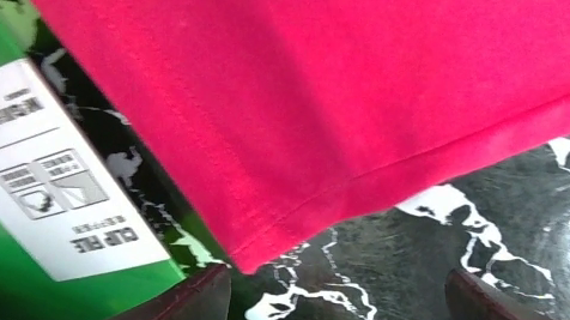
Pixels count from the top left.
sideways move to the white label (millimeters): 93 left
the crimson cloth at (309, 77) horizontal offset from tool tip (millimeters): 8 left
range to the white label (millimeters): 141
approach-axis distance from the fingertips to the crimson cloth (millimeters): 35
